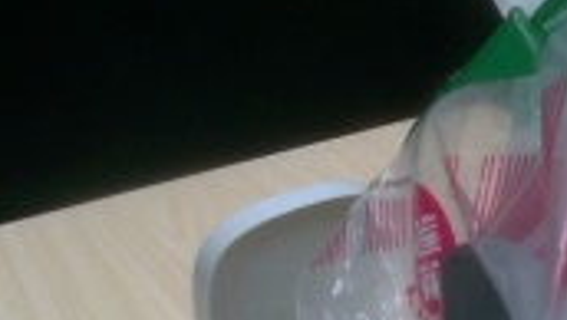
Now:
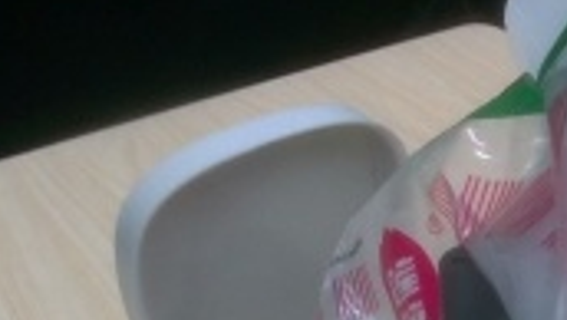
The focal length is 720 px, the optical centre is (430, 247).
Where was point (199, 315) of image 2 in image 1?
out of view
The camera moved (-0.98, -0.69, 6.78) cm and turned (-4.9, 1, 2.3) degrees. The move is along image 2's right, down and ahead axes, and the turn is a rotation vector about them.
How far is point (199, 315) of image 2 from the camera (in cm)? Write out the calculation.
Same point in image 1: out of view, so can't triangulate
Estimated depth: about 16.3 cm
